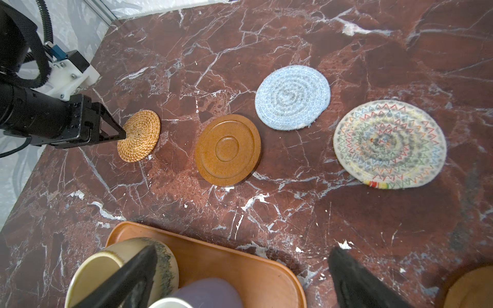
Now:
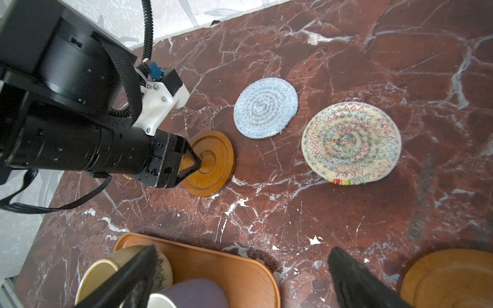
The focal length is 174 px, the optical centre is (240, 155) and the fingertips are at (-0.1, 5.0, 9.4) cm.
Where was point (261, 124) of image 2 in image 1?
[288, 115]
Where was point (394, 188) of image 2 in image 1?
[435, 197]
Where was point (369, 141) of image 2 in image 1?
[411, 144]
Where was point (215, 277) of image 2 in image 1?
[229, 277]
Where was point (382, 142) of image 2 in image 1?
[426, 146]
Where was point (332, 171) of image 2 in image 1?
[369, 172]
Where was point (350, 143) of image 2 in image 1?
[389, 144]
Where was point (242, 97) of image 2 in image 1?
[265, 83]
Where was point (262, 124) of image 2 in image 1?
[288, 115]
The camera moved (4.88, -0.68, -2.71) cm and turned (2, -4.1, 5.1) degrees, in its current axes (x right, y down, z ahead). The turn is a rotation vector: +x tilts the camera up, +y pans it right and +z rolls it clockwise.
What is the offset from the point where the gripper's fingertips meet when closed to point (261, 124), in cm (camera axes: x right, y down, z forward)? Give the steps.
Match in image 1: (288, 115)
Lens distortion: small
With the camera's turn undone = (288, 115) rotated by (-2, 4.1, -5.1) degrees = (298, 116)
Disparity in x = 298 - 261 = 37 px
Pixels from centre = 298 - 240 = 58 px
Depth = (focal length · move right - pixels from centre · move ahead) / disparity = (174 · 4.88 - 58 · (-2.71)) / 37 = (849.12 - (-157.18)) / 37 = 1006.3 / 37 = 27.2 cm
Right of the camera ≈ 3.4 cm
Down from the camera ≈ -4.5 cm
Offset = (right, down, depth) - fingertips = (3.4, -4.5, 27.2) - (-0.1, 5.0, 9.4) = (3.5, -9.5, 17.8) cm
Would the fingertips close on that exact spot? no
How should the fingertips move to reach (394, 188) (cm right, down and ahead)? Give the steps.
Match in image 1: (435, 197)
Lens distortion: small
With the camera's turn undone = (435, 197) rotated by (-2, 4.1, -5.1) degrees = (471, 188)
Disparity in x = 471 - 394 = 77 px
Pixels from centre = 471 - 240 = 231 px
Depth = (focal length · move right - pixels from centre · move ahead) / disparity = (174 · 4.88 - 231 · (-2.71)) / 77 = (849.12 - (-626.01)) / 77 = 1475.13 / 77 = 19.2 cm
Right of the camera ≈ 17.1 cm
Down from the camera ≈ 3.5 cm
Offset = (right, down, depth) - fingertips = (17.1, 3.5, 19.2) - (-0.1, 5.0, 9.4) = (17.2, -1.5, 9.8) cm
Would the fingertips close on that exact spot? no
